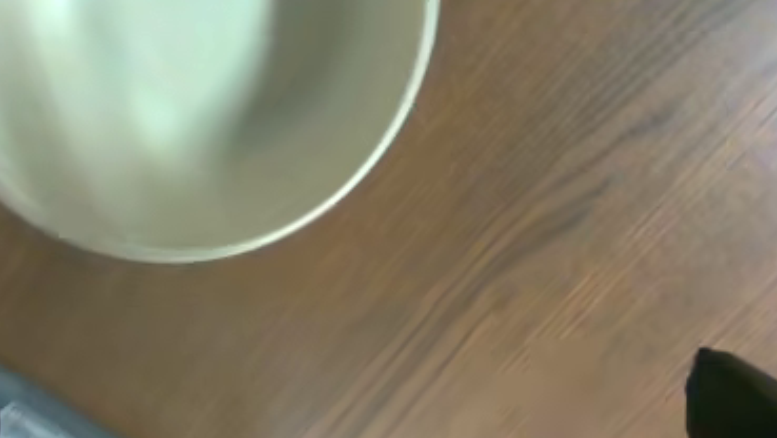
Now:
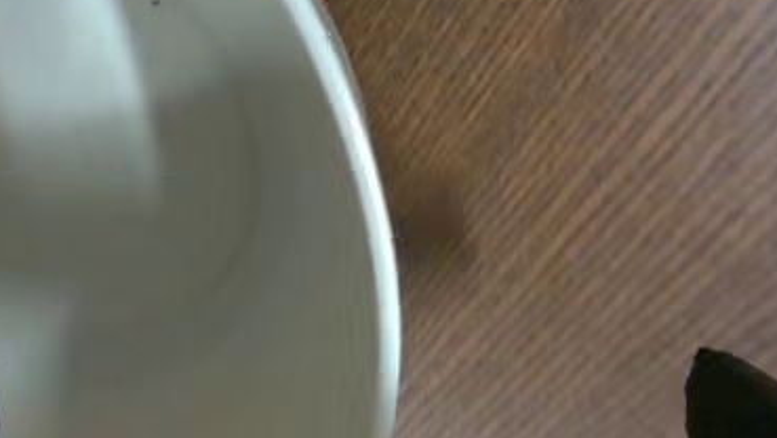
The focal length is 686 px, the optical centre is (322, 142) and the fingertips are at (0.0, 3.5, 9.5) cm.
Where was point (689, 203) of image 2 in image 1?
[563, 25]
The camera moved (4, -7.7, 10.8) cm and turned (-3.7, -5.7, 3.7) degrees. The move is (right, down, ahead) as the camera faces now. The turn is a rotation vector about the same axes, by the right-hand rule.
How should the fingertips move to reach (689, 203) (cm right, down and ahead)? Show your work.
Same point in image 1: (563, 25)
Lens distortion: small
With the camera's turn undone = (563, 25) rotated by (3.7, 5.7, -3.7) degrees = (637, -46)
Disparity in y = -46 - 203 = -249 px
Pixels from centre = -46 - 142 = -188 px
Depth = (focal length * move down - pixels from centre * move ahead) / disparity = (686 * (-7.7) - (-188) * 10.8) / (-249) = (-5282.2 - (-2030.4)) / (-249) = -3251.8 / (-249) = 13.1 cm
Right of the camera = (x - centre x) * depth / focal length = (689 - 322) * 13.1 / 686 = 7.0 cm
Down from the camera = (y - centre y) * depth / focal length = (203 - 142) * 13.1 / 686 = 1.2 cm
Offset = (right, down, depth) - fingertips = (7.0, 1.2, 13.1) - (0.0, 3.5, 9.5) = (7.0, -2.3, 3.6) cm
Is that point where the fingertips would close? no
